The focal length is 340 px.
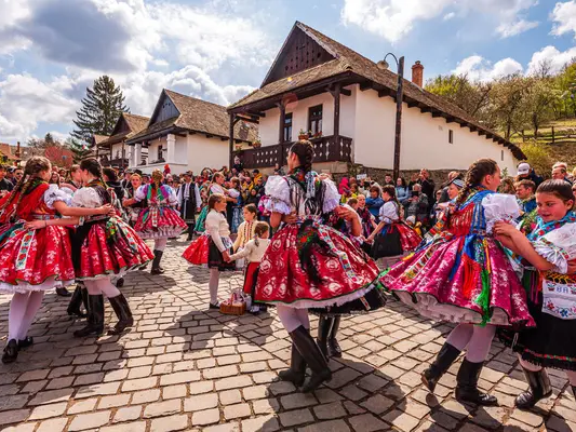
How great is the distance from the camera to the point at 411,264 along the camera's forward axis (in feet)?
8.72

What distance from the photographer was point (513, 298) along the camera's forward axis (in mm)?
2227

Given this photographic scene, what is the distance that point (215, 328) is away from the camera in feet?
13.4

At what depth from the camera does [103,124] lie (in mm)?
48870

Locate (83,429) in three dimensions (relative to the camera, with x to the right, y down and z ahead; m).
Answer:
(-1.39, 1.45, 2.32)

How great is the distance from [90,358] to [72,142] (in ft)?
177

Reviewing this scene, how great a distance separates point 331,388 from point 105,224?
2.99 meters

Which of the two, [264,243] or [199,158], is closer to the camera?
[264,243]

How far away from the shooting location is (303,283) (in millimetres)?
2493

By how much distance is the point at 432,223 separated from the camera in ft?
29.4

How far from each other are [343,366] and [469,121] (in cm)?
2140

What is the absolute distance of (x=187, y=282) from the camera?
619 centimetres

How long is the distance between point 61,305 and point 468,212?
547 centimetres

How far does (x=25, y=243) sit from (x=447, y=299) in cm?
381

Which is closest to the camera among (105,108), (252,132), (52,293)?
(52,293)

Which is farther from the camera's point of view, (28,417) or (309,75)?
(309,75)

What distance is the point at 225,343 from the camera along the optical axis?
12.0ft

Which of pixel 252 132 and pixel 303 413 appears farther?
pixel 252 132

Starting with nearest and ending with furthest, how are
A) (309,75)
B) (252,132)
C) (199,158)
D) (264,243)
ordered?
(264,243) < (309,75) < (199,158) < (252,132)

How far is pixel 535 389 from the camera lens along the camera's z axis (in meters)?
2.53

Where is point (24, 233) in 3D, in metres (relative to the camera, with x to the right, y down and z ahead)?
(-2.63, 0.18, 3.41)

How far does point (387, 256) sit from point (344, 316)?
6.28ft

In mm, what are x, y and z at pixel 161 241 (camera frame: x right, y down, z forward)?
(-2512, 503, 6764)
